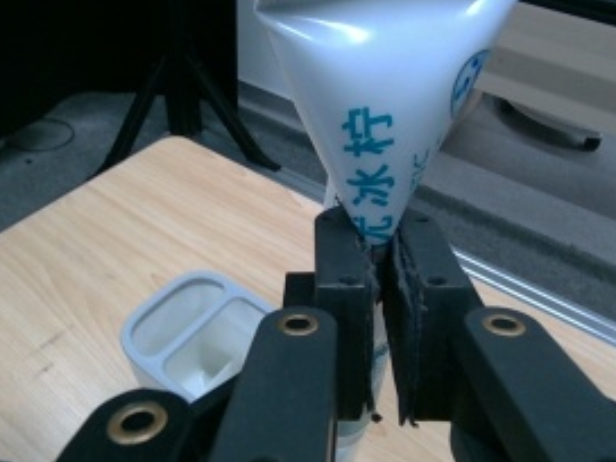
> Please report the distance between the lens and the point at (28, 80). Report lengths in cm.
140.6 cm
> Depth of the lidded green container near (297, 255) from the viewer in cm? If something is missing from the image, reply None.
None
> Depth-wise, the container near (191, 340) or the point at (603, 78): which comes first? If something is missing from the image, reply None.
the container near (191, 340)
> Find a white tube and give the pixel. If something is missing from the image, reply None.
(392, 69)
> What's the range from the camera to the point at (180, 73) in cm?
149.3 cm
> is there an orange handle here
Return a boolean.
false
